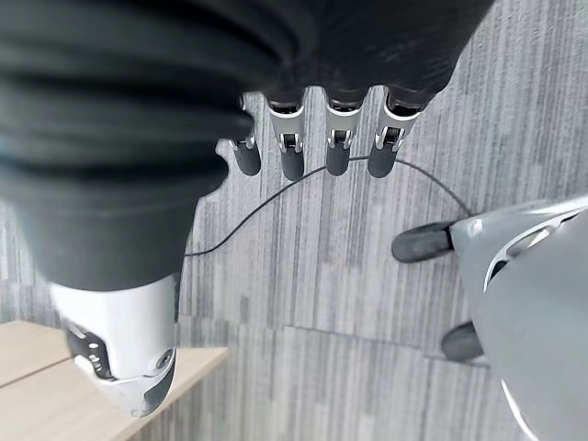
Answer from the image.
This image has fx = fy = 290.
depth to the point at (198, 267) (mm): 719
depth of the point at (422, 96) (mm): 98
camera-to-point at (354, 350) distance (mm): 634
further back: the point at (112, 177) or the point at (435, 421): point at (435, 421)
